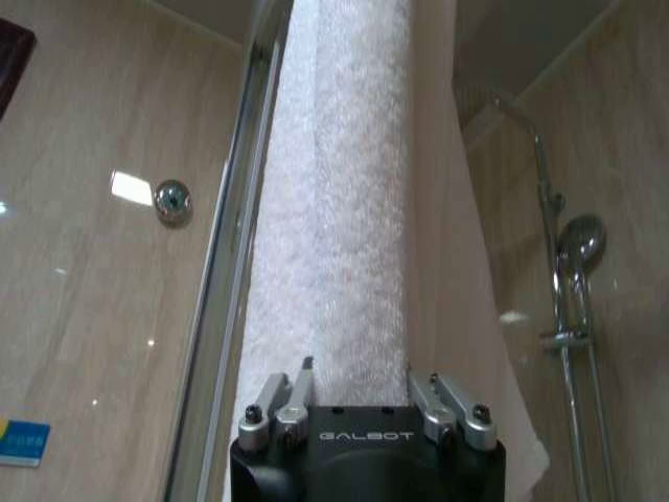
Q1. Which of pixel <218, 366> and pixel <109, 305> is the camera farther from?
A1. pixel <109, 305>

Q2. Under 900 millimetres from the camera, pixel <217, 441>? (yes/no)
A2. yes

Q3. Which one is farther, camera-wise: pixel <195, 196> or pixel <69, 349>?
A3. pixel <195, 196>

Q4. how far away is pixel <84, 219> from the camera in this shot
[mm] Roughly is fine.
A4. 809 millimetres

Q5. Tell me the distance between the camera and pixel <563, 220>. [mm] Roughly is fine.
A5. 830 millimetres

